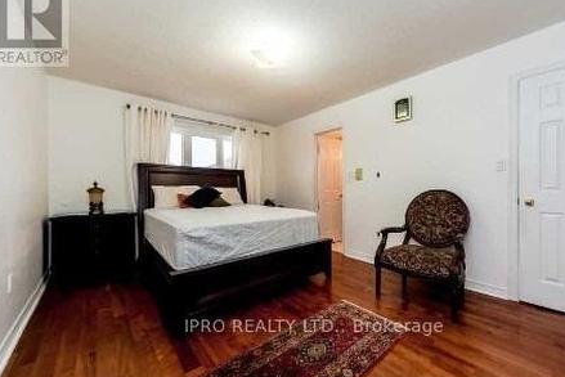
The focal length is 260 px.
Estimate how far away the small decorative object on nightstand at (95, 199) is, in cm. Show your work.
Edge pixels: (95, 181), (95, 214)
True size: about 39.0 cm
Size in pixels = 214 - 181 = 33 px
Distance = focal length * true size / size in pixels = 260 * 39.0 / 33 = 307.3 cm
